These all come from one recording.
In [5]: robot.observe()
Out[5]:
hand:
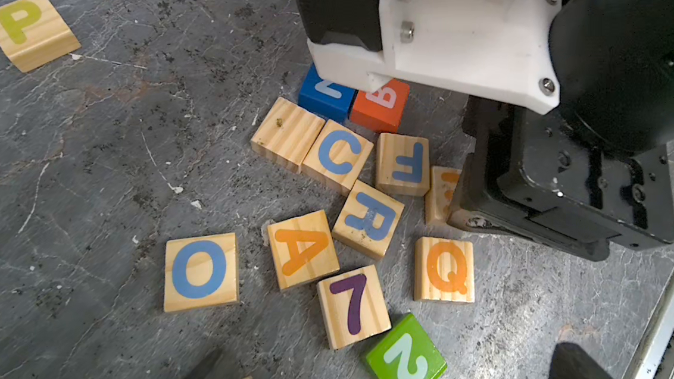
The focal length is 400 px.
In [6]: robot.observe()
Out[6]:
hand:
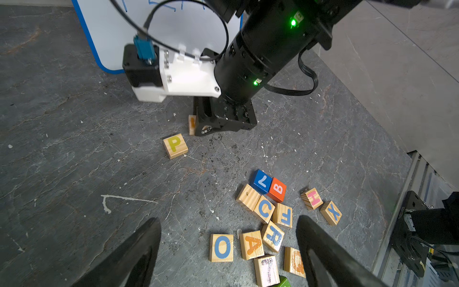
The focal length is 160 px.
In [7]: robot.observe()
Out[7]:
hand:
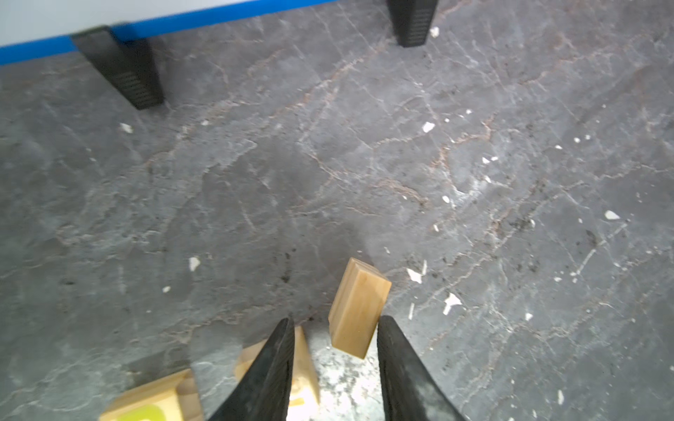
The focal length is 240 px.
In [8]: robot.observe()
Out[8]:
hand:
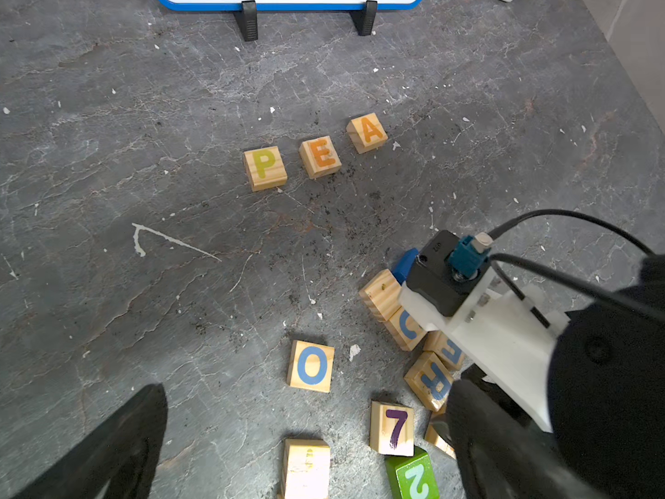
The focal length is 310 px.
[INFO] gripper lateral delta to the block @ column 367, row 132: 5.9 cm to the right
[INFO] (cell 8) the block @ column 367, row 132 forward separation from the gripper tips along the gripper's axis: 24.5 cm
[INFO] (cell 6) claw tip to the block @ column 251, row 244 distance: 16.7 cm
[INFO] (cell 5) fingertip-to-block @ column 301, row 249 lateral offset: 4.6 cm to the left
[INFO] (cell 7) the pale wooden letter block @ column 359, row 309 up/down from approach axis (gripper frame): 1.1 cm up
